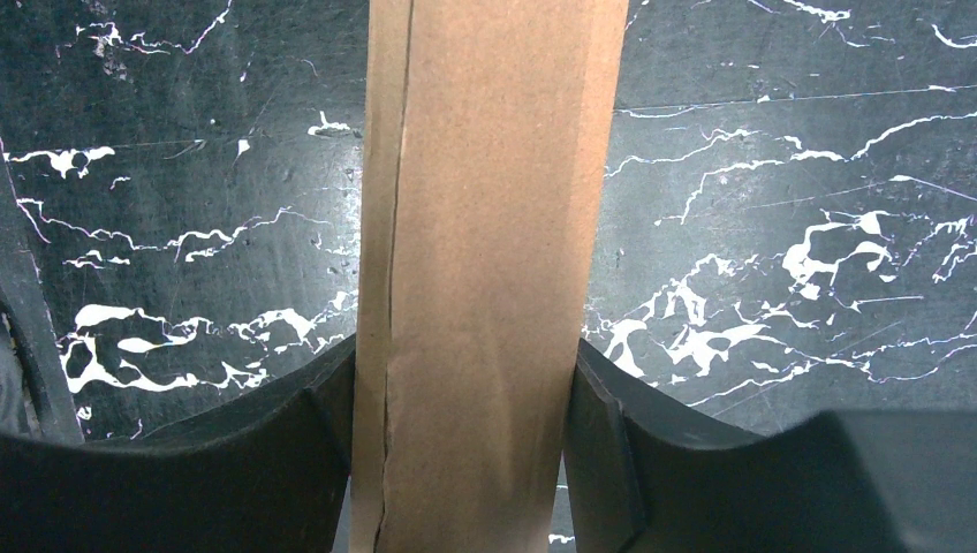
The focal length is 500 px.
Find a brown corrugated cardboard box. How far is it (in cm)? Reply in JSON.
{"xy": [493, 74], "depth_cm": 8.8}
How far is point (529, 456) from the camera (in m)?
0.112
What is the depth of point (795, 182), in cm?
19.3
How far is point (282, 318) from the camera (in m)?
0.209
